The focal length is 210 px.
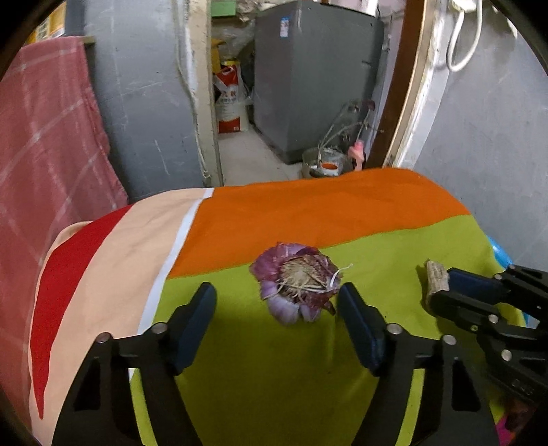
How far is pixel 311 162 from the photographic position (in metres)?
0.90

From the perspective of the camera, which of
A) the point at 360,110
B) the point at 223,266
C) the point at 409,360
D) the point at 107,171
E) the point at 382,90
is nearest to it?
the point at 409,360

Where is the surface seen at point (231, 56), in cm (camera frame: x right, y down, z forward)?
(-28.8, -113.8, 99.5)

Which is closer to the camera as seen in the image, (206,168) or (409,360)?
(409,360)

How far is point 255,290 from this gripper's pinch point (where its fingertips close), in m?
0.02

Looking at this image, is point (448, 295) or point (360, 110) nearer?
point (448, 295)

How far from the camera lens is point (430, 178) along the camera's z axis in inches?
26.93

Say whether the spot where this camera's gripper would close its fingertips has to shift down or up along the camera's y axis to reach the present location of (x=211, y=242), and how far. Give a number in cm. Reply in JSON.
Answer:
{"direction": "up", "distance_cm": 2.7}

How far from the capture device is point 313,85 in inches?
29.18

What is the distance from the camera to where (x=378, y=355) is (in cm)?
6.0

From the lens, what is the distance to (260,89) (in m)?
0.99

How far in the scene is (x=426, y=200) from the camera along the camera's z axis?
0.17m

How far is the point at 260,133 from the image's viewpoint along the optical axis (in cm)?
123.5

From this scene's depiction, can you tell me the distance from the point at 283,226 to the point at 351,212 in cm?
5.9

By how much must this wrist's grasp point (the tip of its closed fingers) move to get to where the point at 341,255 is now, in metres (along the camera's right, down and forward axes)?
(0.045, -0.018, 0.005)

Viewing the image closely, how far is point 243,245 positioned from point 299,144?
93.9cm

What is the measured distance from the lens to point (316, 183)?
0.672 ft

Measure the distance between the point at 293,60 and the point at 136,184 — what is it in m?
0.73

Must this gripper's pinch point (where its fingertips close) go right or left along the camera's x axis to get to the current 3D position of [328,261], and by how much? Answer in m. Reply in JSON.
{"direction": "right", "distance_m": 0.033}

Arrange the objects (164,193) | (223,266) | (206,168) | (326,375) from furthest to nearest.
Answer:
1. (206,168)
2. (164,193)
3. (223,266)
4. (326,375)

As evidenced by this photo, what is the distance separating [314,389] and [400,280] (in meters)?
0.09

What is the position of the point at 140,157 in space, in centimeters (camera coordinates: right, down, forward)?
(-33.0, -18.1, 41.6)

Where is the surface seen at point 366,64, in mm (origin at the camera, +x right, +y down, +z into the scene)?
(432, -790, 690)

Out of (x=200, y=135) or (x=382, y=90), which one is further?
(x=382, y=90)

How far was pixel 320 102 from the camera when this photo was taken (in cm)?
81.5

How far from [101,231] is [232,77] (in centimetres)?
130.2

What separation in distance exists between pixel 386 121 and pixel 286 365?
901mm
